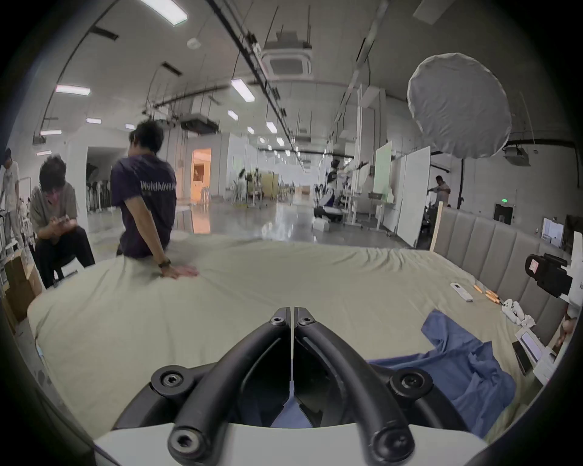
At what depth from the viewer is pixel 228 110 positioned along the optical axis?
19.183ft

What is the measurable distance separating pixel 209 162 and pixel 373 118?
6.70m

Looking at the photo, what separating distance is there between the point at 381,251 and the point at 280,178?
633.6 cm

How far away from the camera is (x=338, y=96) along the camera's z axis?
504.0 cm

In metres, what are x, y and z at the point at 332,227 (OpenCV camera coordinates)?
(0.880, -0.139, 3.690)

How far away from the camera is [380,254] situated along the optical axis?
938 millimetres

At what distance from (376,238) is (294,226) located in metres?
1.67

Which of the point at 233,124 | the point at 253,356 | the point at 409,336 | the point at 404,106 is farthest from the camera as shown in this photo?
the point at 233,124

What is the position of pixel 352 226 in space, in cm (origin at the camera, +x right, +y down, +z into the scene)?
(146.4, -18.2, 397.5)

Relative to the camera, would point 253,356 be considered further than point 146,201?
No

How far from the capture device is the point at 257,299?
493 mm

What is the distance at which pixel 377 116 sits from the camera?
4.81 m

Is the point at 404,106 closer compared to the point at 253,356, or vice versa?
the point at 253,356

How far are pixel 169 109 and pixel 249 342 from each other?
8285 mm

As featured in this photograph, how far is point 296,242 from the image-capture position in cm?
103.1

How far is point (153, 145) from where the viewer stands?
593 millimetres

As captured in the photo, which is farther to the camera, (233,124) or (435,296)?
(233,124)

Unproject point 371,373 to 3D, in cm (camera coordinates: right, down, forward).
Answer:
(2.9, 5.1, 4.5)

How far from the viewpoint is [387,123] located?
5076mm

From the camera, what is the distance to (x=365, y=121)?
4.95 metres

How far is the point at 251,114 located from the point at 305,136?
8.420 feet

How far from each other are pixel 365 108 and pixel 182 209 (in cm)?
648.9

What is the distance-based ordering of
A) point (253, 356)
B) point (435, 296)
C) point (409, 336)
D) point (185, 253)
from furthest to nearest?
point (185, 253), point (435, 296), point (409, 336), point (253, 356)
